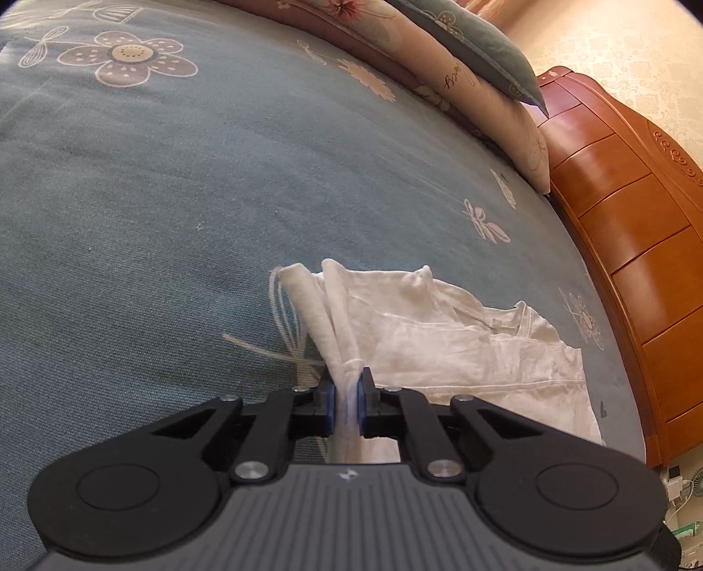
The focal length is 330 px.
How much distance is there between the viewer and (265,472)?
0.197ft

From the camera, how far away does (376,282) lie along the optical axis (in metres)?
0.248

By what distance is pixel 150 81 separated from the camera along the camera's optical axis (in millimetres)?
225

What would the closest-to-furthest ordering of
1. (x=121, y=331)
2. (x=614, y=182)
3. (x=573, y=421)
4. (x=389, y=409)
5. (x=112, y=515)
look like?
(x=112, y=515) → (x=389, y=409) → (x=121, y=331) → (x=573, y=421) → (x=614, y=182)

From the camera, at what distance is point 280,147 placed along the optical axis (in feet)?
0.906

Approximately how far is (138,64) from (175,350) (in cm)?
31.6

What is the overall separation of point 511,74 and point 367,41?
45.4 cm

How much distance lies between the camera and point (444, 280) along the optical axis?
1.057ft

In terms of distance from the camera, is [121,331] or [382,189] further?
[382,189]

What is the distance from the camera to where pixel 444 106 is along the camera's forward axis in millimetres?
780

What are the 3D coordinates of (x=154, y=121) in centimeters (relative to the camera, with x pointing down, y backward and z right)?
(-14.3, -20.5, -15.8)

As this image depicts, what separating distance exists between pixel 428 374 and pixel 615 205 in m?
1.154

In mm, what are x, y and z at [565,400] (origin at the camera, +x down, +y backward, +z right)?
(132, -333, 276)

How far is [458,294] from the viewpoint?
1.004 ft

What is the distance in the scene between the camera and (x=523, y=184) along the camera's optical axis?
892mm

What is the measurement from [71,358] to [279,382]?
112mm

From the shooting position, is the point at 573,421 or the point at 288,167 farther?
the point at 573,421

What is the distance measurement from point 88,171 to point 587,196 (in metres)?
1.357

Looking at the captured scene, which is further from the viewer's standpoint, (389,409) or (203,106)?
(203,106)

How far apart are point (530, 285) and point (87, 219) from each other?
55.1 cm

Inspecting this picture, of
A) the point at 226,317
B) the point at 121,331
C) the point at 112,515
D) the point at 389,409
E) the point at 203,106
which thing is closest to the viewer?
the point at 112,515

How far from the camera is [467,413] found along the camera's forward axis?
82 mm

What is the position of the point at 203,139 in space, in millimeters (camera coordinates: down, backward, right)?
(-127, -225, -117)
